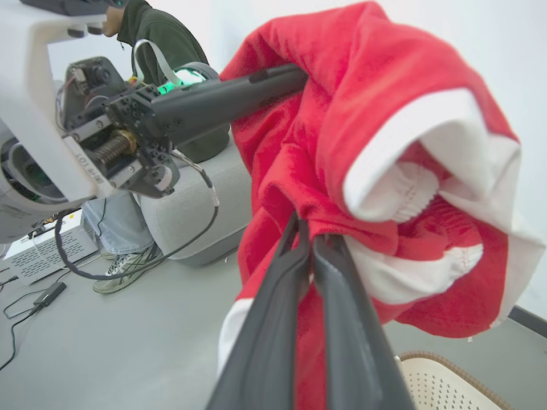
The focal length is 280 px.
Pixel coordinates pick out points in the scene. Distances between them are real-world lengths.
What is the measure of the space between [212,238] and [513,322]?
2.986 ft

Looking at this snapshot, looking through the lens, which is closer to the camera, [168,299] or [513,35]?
[513,35]

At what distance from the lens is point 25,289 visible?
132.2 centimetres

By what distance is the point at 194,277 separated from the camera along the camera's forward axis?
1.087 meters

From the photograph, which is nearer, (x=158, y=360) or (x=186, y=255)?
(x=158, y=360)

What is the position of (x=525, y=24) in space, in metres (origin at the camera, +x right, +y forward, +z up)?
(0.378, 0.369, 0.274)

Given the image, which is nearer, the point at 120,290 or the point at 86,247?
the point at 120,290

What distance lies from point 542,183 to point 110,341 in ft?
3.827

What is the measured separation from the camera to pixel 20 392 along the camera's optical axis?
2.631ft

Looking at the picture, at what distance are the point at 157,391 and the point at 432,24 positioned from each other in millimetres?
1020

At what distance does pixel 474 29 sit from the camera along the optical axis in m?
0.439

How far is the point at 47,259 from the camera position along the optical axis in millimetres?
1289

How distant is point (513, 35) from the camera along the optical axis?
1.283 ft

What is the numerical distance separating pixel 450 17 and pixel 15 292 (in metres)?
1.879

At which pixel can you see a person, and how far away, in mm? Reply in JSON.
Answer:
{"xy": [121, 228], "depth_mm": 1081}

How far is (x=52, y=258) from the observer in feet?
4.238

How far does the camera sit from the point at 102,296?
3.724 feet

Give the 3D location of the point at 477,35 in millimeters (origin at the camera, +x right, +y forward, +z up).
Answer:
(352, 438, 294)
